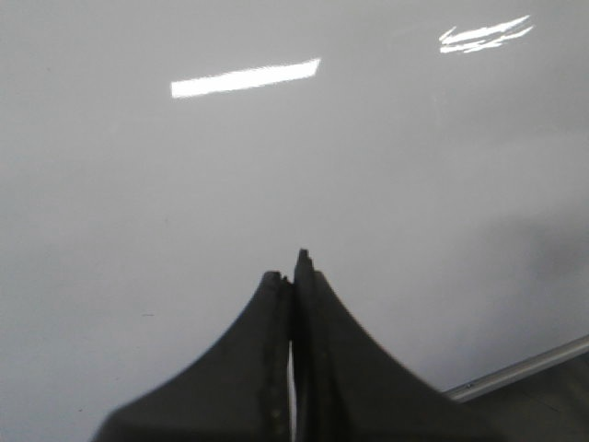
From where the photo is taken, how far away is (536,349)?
459mm

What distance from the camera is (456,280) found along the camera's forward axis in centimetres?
41.7

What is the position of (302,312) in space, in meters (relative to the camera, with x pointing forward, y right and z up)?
(0.107, 0.002, -0.026)

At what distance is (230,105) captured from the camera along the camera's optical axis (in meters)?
0.335

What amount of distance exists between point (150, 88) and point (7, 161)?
0.339 feet

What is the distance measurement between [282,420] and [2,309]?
0.319m

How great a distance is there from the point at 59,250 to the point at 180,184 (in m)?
0.093

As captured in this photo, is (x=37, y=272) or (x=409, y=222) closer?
(x=37, y=272)

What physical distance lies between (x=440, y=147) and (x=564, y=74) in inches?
5.39

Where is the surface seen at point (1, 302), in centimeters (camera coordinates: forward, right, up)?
(30.8, -19.9, -6.9)

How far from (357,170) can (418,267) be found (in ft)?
0.351

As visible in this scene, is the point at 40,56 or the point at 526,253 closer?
the point at 40,56

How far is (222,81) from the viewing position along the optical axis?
33.0 centimetres

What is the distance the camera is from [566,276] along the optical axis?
17.81 inches

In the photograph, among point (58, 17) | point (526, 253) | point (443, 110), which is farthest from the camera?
point (526, 253)

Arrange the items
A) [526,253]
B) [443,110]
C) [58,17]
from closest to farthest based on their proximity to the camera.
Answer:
[58,17] < [443,110] < [526,253]

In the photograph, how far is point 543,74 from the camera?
1.327 feet

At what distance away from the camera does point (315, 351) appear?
0.276ft

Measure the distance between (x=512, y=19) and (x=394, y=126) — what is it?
139mm

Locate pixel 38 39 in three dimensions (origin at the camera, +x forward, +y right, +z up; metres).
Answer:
(0.292, -0.165, 0.104)

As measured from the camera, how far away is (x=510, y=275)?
43.3cm

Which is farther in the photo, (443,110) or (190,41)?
(443,110)

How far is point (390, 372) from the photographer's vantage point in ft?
0.240
